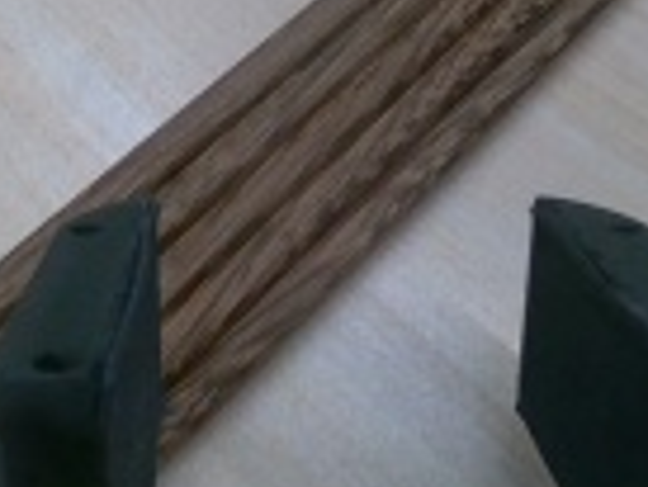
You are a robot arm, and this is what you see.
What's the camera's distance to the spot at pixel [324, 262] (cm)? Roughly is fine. About 13 centimetres
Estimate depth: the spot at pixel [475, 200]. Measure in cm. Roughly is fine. About 13 centimetres
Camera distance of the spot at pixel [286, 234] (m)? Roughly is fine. About 0.13 metres
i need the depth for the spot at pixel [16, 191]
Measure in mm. About 135 millimetres
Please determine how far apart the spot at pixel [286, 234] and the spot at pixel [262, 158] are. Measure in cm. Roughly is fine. About 1 centimetre
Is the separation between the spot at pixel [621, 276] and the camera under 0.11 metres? Yes
